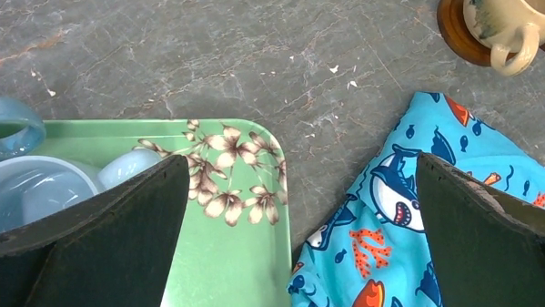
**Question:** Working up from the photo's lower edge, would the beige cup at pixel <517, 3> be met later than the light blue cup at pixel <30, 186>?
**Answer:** yes

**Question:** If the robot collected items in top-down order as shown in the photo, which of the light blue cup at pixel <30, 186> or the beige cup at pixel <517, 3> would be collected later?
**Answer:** the light blue cup

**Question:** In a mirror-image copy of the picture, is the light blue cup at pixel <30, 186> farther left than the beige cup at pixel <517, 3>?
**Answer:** no

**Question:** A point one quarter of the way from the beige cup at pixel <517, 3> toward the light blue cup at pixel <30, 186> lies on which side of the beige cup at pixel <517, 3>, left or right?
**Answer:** left

